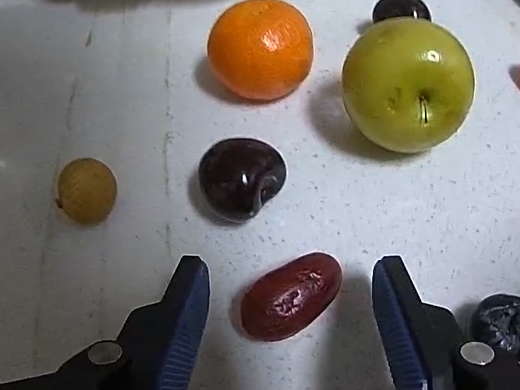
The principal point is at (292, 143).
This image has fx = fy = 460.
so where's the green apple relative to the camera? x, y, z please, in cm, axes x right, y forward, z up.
[3.9, 14.5, 2.3]

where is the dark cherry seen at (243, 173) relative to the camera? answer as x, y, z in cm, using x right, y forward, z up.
[-1.5, 14.4, -0.7]

